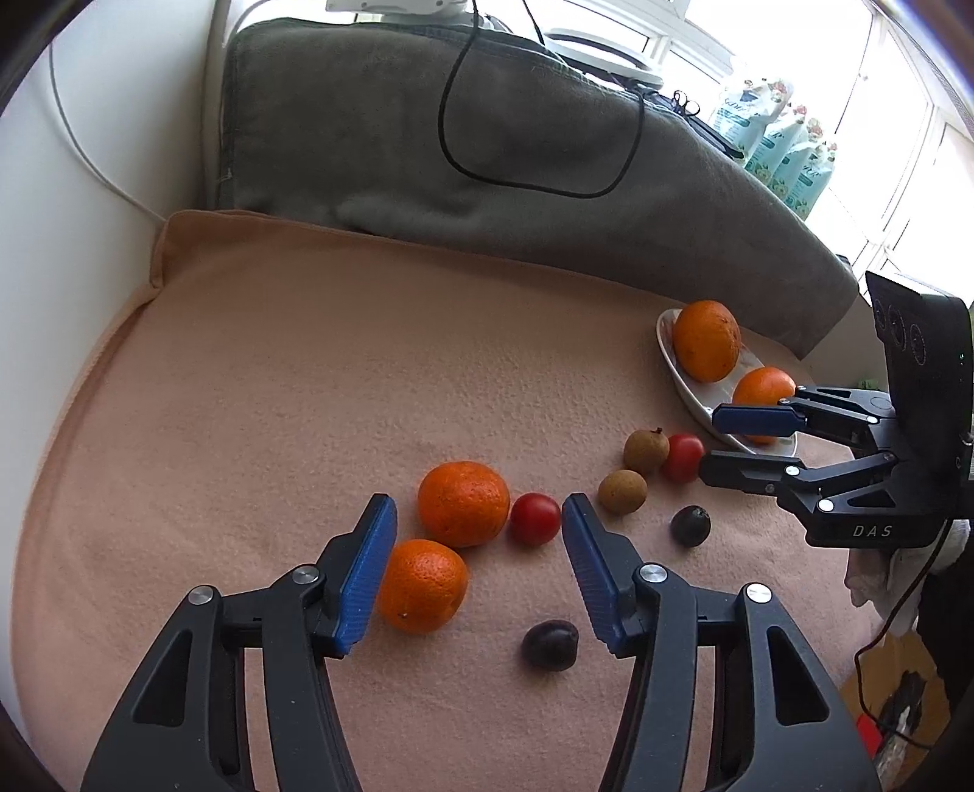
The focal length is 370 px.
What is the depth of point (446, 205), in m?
0.272
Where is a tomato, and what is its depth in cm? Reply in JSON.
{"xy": [536, 515], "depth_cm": 16.6}
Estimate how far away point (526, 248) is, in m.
0.296
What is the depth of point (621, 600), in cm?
6.9
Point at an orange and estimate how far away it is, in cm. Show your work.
Position in the image: (464, 501)
Endpoints: (417, 504), (509, 504)
Span in the image = 509 - 417 = 92 px
Real span: about 3.9 cm
Distance = focal length * real span / span in the image = 370 * 3.9 / 92 = 15.7 cm
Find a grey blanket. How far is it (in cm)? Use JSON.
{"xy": [329, 111], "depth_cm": 20.2}
